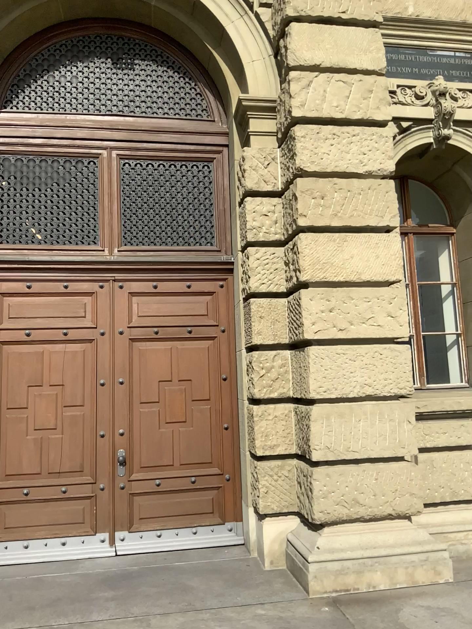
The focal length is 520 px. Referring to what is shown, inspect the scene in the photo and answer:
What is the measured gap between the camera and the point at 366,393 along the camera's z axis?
14.7ft

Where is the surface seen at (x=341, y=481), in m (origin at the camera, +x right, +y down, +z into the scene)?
(0.89, 1.44, 4.34)

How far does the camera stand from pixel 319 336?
4543mm

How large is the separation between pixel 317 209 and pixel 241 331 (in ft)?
4.44

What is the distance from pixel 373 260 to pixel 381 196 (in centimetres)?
59

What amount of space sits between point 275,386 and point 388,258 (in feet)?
5.13

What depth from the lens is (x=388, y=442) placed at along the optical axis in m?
4.45

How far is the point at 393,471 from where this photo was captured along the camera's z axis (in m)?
4.45

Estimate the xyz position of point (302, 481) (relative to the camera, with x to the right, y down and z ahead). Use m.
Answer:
(0.61, 1.58, 4.74)

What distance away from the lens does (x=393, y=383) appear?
4516mm

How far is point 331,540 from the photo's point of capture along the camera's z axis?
418 centimetres

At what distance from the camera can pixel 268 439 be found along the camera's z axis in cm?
496

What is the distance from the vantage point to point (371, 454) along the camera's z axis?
14.4 ft

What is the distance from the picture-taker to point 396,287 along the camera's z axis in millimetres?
4598

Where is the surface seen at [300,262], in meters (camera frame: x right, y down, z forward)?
(0.59, -0.41, 4.73)
